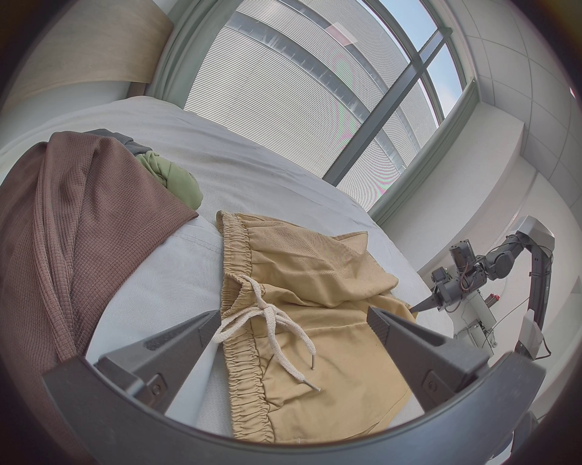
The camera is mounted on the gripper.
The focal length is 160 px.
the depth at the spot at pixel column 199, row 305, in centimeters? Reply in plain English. The spot at pixel column 199, row 305 is at a depth of 11.4 cm.
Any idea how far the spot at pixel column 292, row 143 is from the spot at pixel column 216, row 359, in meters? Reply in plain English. Measured point to point, the spot at pixel column 292, row 143 and the spot at pixel column 216, row 359 are 1.357 m apart.
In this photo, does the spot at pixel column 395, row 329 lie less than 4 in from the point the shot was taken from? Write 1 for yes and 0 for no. 1
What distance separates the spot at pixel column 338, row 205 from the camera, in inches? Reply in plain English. In this image, the depth of the spot at pixel column 338, row 205 is roughly 32.6 in.
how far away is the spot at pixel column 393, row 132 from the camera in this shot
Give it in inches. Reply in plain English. The spot at pixel column 393, row 132 sits 47.0 in from the camera.
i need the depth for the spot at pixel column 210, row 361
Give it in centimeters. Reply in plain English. The distance between the lens and the spot at pixel column 210, row 361 is 9.7 cm.
